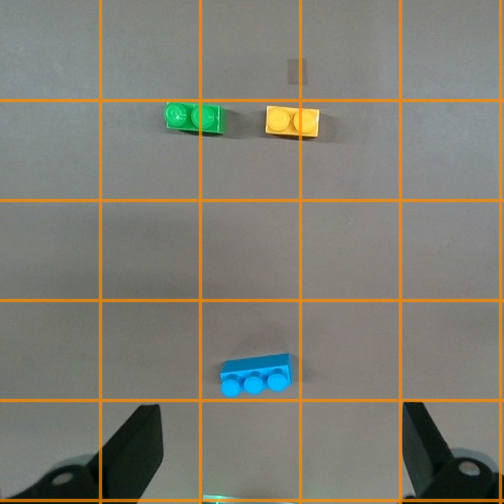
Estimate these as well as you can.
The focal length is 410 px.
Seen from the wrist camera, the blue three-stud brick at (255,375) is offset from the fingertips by 6.3 cm left.
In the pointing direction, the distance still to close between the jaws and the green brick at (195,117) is 31.6 cm.
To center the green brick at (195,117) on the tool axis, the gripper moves 12.0 cm left and 19.4 cm up.
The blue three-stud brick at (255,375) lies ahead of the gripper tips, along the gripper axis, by 37.1 cm.
